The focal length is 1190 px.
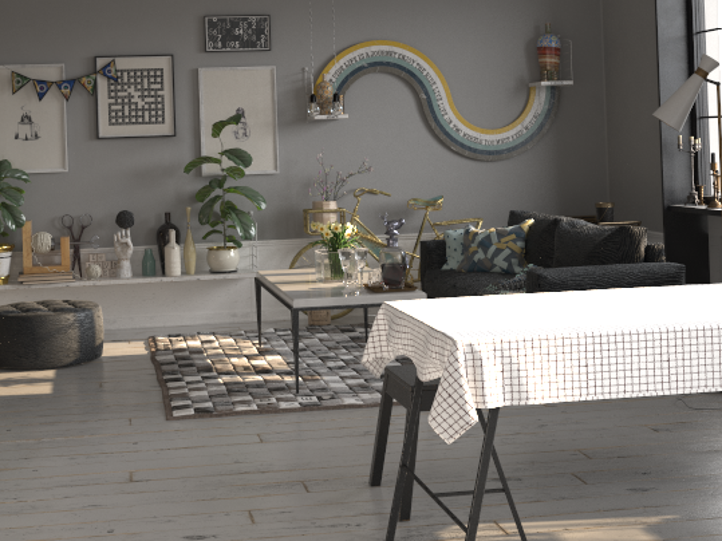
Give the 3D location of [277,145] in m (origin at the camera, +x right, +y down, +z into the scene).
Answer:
(-0.62, -0.93, 8.77)

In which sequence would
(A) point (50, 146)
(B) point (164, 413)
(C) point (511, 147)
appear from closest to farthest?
(B) point (164, 413) → (A) point (50, 146) → (C) point (511, 147)

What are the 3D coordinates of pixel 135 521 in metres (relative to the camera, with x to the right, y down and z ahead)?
(-0.80, 0.88, 4.27)

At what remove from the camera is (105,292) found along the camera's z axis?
863 centimetres

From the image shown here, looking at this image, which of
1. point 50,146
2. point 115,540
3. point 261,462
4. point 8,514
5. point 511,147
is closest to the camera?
point 115,540

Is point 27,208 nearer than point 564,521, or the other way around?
point 564,521

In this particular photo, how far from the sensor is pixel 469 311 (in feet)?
12.3

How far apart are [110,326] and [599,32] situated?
172 inches

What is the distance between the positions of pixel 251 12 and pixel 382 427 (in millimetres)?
4828

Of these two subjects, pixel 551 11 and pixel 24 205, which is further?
pixel 551 11

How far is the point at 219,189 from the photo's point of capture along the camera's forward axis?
8.74m

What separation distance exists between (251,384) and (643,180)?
376 centimetres

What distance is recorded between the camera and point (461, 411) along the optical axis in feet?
10.5

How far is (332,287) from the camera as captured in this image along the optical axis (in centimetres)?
666

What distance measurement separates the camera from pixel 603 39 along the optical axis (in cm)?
927

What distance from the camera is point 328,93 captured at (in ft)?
28.5

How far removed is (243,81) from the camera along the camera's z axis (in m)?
8.67

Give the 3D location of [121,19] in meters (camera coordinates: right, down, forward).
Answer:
(-1.75, -1.83, 8.45)

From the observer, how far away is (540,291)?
6469 millimetres

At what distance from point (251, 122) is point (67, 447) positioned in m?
3.93

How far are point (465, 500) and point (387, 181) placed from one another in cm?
477

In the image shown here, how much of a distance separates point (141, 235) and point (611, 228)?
3.46 metres

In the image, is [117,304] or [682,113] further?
[117,304]
